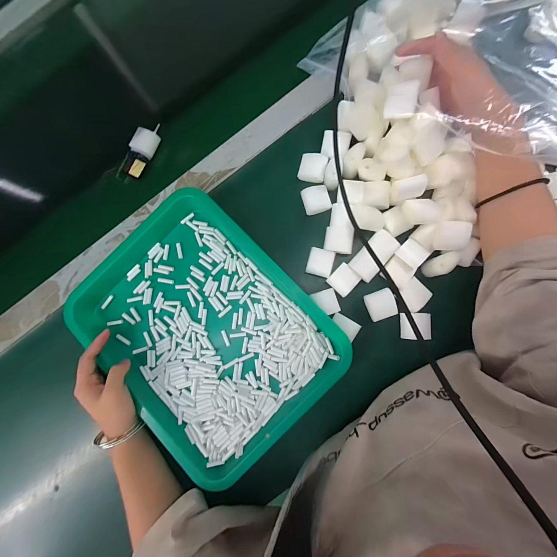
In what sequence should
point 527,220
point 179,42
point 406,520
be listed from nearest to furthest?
point 406,520
point 527,220
point 179,42

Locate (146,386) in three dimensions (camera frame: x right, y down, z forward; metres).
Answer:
(-0.179, 0.146, 0.344)

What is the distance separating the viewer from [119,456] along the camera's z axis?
301 mm

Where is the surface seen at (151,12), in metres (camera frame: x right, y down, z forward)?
(-0.265, -0.556, 0.530)

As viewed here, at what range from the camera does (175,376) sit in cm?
34.8

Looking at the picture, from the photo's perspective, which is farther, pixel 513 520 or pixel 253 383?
pixel 253 383

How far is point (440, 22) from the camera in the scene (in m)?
0.359

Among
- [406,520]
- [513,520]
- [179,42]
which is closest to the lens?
[513,520]

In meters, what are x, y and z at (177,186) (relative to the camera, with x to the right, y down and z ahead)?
(-0.155, -0.140, 0.389)

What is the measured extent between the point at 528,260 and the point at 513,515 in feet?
0.816

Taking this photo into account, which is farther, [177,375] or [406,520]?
[177,375]

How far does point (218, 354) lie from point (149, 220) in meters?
0.210

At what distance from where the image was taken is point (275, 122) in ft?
1.261

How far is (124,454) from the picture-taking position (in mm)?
304

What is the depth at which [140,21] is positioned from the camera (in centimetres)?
53.6

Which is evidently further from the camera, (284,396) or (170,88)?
(170,88)

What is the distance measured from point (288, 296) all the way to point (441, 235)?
0.208 meters

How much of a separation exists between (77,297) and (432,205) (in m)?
0.475

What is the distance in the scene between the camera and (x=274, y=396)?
0.338m

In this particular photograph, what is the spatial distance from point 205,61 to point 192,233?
20.23 inches

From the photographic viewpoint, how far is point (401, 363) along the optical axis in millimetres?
329

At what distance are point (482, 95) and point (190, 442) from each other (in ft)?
1.771

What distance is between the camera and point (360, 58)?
34.6 centimetres
